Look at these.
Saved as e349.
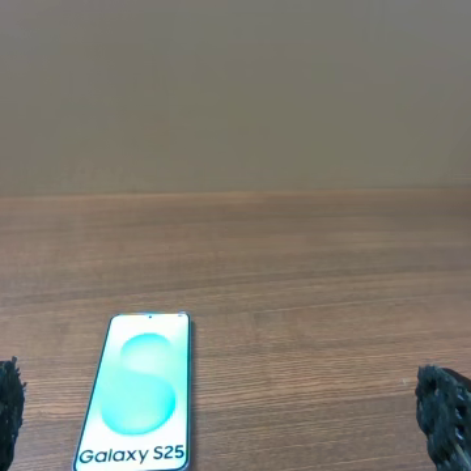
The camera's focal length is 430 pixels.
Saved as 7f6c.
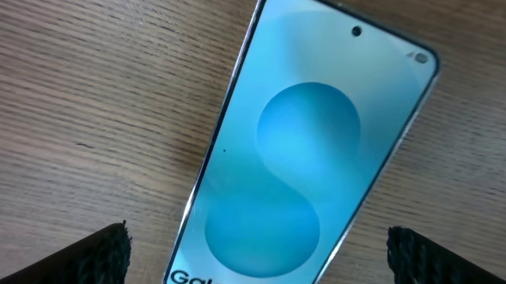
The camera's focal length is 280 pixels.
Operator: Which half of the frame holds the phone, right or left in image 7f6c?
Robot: right
